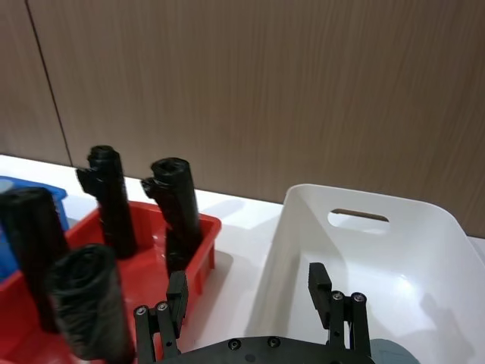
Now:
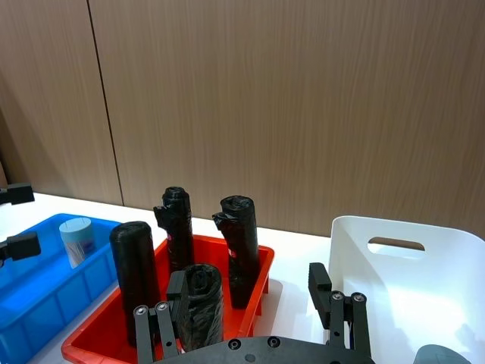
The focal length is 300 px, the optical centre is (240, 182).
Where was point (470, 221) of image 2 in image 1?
[443, 192]
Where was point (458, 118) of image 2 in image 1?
[441, 74]
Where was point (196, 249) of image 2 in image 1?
[134, 218]
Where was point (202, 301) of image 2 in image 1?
[77, 297]
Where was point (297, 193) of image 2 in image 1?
[259, 157]
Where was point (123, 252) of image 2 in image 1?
[14, 225]
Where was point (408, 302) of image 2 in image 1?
[366, 280]
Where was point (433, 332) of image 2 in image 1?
[389, 313]
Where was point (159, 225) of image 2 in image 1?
[85, 191]
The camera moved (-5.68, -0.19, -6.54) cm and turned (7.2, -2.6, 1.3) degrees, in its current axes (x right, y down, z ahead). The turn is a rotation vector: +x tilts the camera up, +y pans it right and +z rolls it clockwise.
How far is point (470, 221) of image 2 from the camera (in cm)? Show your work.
Same point in image 1: (443, 192)
Lens distortion: small
Without the rotation = (443, 192) rotated by (-7.2, 2.6, -1.3) degrees = (467, 226)
Disparity in y = 226 − 221 = 5 px, too small to triangulate
Depth by eye ≈ 53.2 cm
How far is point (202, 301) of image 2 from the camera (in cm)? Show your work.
Same point in image 1: (77, 297)
Lens distortion: small
Without the rotation = (77, 297) rotated by (-7.2, 2.6, -1.3) degrees = (88, 343)
Disparity in x = 88 − 202 = -114 px
Pixels from centre = 88 − 240 = -152 px
Depth = (focal length × move right − pixels from centre × move ahead) ÷ disparity = (300 × (-5.68) − (-152) × (-6.54)) ÷ (-114) = (-1704 − 994.08) ÷ (-114) = -2698.08 ÷ (-114) = 23.7 cm
